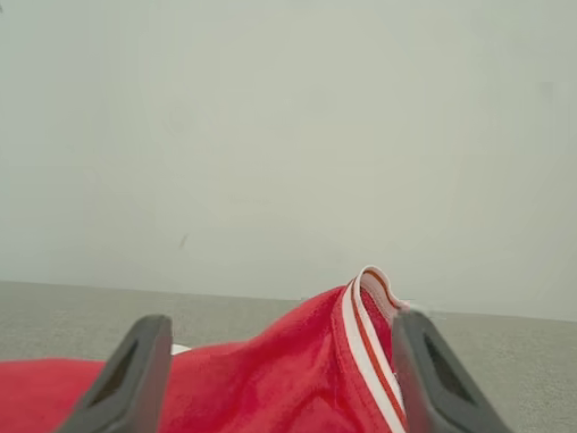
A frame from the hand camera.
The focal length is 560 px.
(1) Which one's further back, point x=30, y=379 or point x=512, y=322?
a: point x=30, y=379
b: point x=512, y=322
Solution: b: point x=512, y=322
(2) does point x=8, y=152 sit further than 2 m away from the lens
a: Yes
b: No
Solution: b: No
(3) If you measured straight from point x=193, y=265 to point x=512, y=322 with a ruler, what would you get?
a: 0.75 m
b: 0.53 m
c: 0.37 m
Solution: c: 0.37 m
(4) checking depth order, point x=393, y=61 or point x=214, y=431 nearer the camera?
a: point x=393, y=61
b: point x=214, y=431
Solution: b: point x=214, y=431
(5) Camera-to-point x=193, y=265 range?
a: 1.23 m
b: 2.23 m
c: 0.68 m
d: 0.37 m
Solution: c: 0.68 m
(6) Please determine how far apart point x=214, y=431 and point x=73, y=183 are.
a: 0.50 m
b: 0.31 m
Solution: a: 0.50 m
